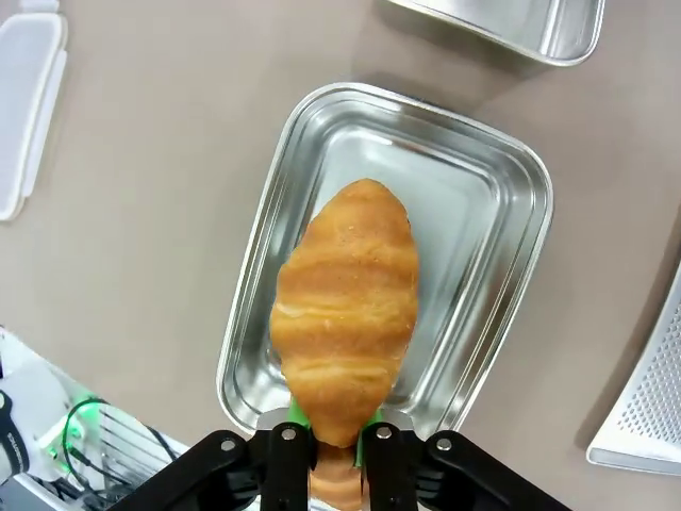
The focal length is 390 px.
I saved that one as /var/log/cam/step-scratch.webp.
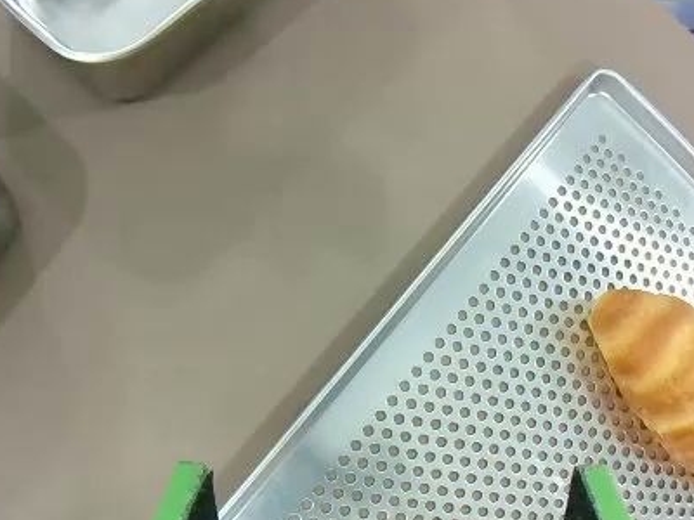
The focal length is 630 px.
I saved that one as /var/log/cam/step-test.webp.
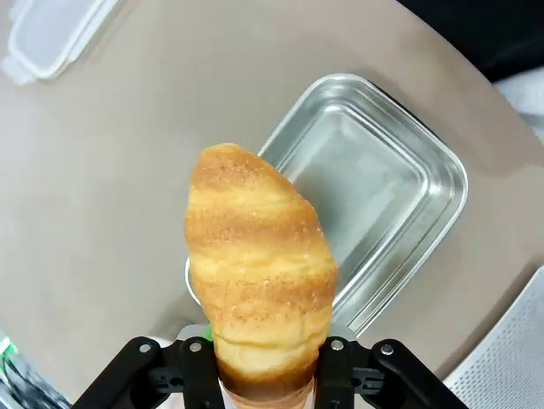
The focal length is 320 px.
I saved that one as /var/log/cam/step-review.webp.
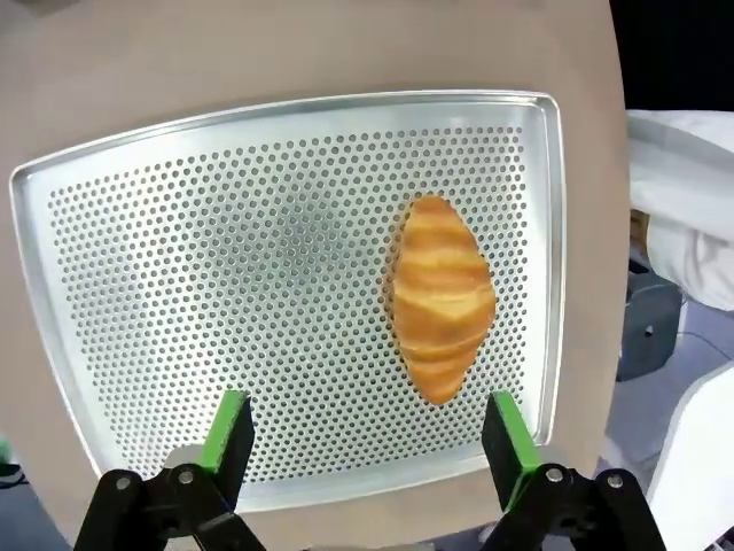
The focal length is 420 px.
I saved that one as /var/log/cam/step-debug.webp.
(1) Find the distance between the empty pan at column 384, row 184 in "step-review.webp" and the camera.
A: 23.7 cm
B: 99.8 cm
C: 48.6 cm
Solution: A
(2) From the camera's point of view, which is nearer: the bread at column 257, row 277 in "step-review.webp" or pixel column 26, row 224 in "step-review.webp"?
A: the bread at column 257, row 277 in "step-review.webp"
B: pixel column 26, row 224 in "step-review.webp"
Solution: A
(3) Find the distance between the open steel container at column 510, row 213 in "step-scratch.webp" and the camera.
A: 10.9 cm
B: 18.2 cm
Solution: B
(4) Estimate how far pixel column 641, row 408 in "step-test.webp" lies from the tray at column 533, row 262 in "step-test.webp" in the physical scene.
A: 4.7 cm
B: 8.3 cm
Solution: B
